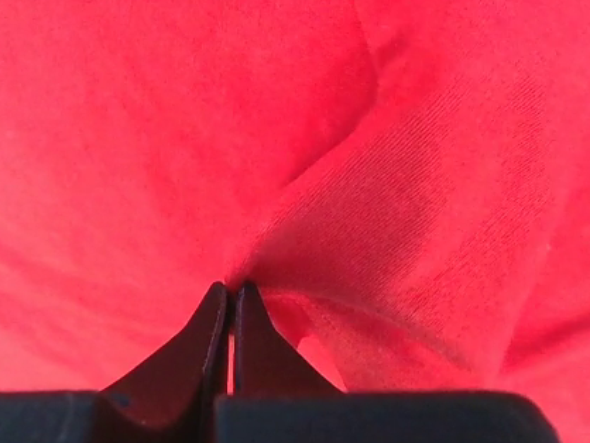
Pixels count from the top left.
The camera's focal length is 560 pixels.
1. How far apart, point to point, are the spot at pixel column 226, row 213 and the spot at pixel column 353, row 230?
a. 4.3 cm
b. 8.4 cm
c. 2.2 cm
a
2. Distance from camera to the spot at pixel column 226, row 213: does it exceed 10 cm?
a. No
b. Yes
b
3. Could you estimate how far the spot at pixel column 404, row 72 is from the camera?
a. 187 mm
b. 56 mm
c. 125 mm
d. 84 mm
c
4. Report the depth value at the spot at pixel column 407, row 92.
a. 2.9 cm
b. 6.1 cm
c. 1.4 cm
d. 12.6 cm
d
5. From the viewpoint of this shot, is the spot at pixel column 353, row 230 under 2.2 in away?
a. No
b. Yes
a
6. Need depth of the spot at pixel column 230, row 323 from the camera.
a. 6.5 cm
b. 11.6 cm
b
